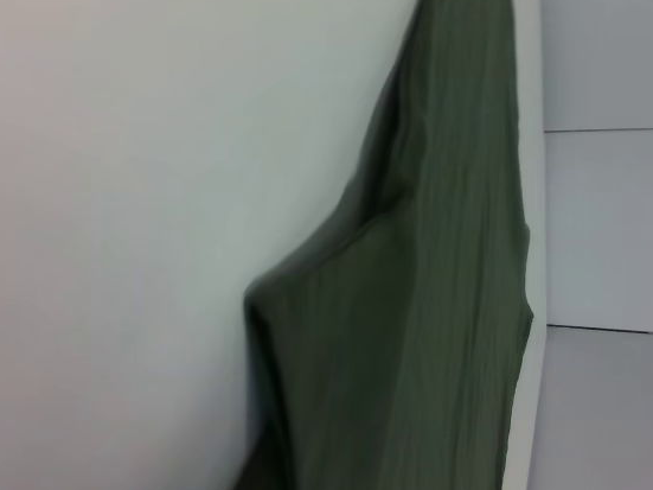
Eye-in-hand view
**Is it the surface at [97, 126] or the surface at [179, 451] that's farther from the camera?**
the surface at [179, 451]

**distance from camera to the surface at [274, 273] in mm?**
205 mm

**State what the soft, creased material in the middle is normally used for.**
Material like that is normally used for making clothes or covering things.

**Would you say the surface at [306, 36] lies more than 300 mm from where the camera is? Write 1 for yes and 0 for no.**
0

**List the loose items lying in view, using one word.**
Cloth

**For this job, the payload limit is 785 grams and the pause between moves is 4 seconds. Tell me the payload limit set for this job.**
The payload limit is 785 grams.

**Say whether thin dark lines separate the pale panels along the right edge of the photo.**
Yes, thin dark lines separate the pale panels there.

**Work out which of the point at [439, 322] and the surface at [18, 139] is closer to the camera.**
the surface at [18, 139]

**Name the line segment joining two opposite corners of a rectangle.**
A diagonal

